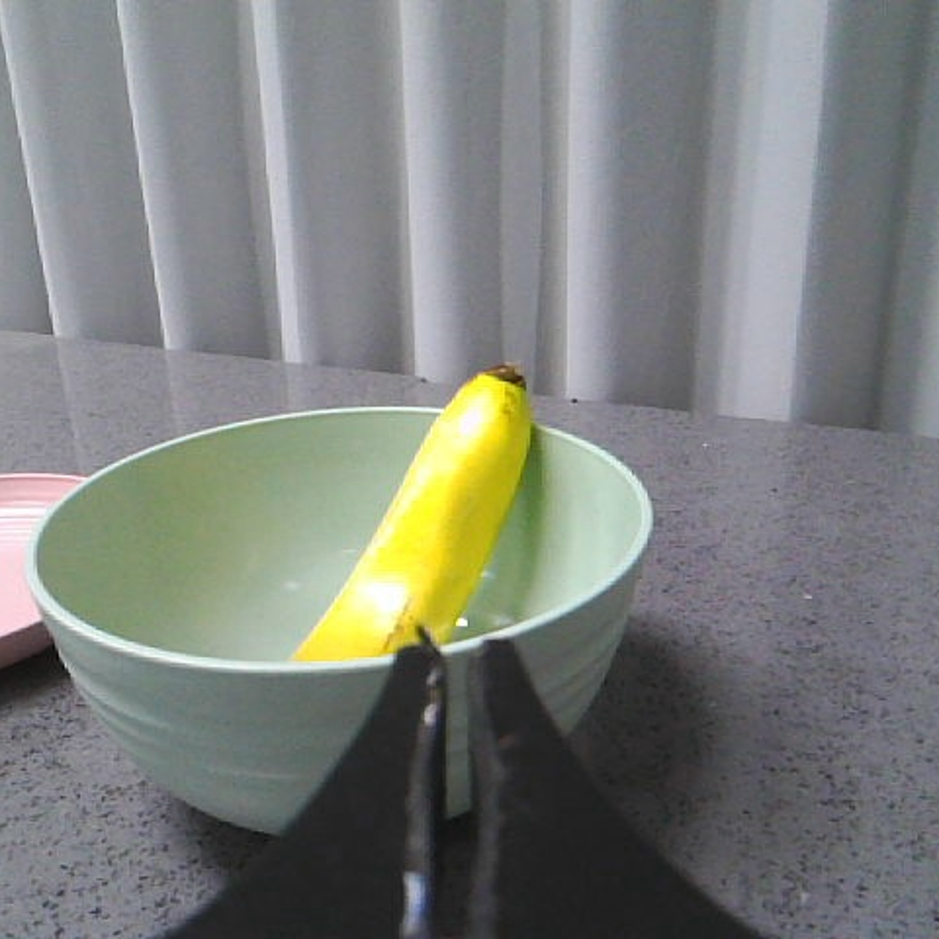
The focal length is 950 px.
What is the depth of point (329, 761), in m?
0.239
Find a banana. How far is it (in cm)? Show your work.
Pixel: (411, 581)
Opposite edges: (391, 505), (486, 562)
Span in the image = √((486 - 391)² + (562 - 505)²) = 111 px
True span ≈ 4.1 cm
Distance from the camera = focal length · true span / span in the image = 950 · 4.1 / 111 = 35.1 cm
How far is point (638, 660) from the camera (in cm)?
39.3
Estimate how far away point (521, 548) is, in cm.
37.8
